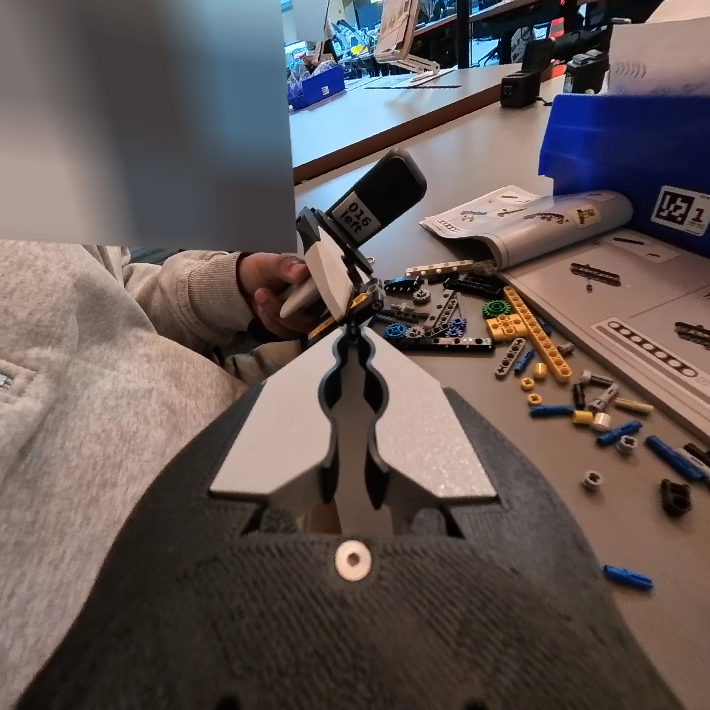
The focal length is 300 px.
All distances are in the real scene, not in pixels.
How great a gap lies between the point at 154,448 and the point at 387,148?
78.2 cm

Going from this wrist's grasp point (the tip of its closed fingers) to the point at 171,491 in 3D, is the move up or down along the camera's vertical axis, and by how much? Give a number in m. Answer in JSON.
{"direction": "down", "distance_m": 0.044}

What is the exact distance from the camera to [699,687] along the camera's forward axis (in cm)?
10.6

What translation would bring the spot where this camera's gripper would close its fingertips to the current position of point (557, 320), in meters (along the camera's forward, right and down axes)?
(0.071, 0.152, -0.012)

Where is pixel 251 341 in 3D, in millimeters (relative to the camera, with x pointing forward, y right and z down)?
(375, -130, -17)

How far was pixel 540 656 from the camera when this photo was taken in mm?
40

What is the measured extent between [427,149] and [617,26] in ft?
1.42

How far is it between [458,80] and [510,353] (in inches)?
41.99

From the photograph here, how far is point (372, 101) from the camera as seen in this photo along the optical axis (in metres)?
1.07

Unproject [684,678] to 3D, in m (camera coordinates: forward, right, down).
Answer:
(0.108, 0.120, 0.118)

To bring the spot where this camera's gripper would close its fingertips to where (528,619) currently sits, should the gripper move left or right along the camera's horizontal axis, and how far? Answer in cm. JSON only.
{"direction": "right", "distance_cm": 2.5}

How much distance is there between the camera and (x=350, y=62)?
423.6 cm

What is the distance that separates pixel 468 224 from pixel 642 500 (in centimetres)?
30.7

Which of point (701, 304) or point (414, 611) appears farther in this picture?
point (701, 304)

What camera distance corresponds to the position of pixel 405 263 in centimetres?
35.1

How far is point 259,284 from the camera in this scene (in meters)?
0.27

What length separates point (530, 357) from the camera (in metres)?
0.21

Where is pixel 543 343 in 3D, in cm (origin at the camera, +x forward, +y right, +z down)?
(21.3, 13.4, -0.8)

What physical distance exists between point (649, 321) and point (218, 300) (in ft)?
1.14

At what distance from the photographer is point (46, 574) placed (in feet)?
0.42

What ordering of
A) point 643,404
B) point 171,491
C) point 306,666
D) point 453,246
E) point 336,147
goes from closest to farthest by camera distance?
point 306,666
point 171,491
point 643,404
point 453,246
point 336,147

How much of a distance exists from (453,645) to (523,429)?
170mm

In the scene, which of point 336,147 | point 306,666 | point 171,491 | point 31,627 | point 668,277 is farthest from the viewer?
point 336,147

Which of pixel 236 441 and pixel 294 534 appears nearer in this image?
pixel 294 534

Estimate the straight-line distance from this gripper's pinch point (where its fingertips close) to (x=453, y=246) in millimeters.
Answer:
250

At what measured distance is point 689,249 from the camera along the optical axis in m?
0.24

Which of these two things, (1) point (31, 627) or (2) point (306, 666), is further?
(1) point (31, 627)
